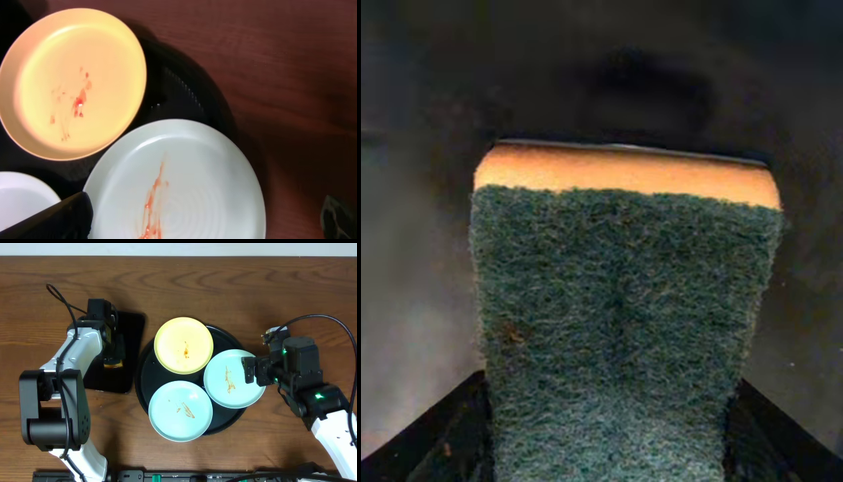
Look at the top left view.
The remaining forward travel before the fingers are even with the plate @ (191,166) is 13.0cm.
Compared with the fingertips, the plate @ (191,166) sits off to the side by 1.4cm to the left.
